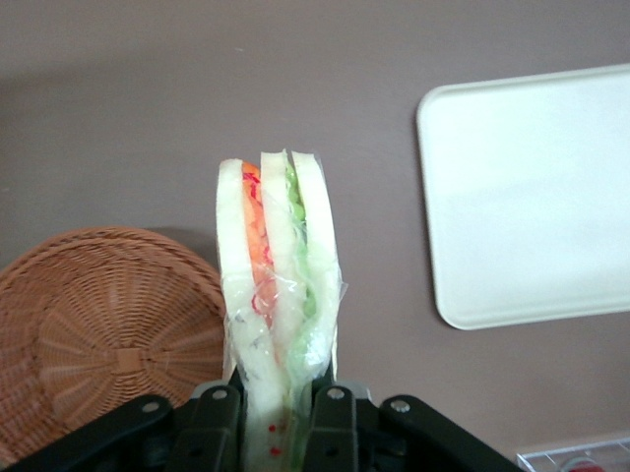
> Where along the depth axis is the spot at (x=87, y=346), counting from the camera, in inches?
Approximately 16.2 in
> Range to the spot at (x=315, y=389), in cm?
Approximately 12.3 cm
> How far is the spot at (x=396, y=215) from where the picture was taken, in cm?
Approximately 42.4 cm
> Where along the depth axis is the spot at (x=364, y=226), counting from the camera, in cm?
Approximately 42.5 cm
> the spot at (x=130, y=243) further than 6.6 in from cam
Yes
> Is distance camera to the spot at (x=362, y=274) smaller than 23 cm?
No
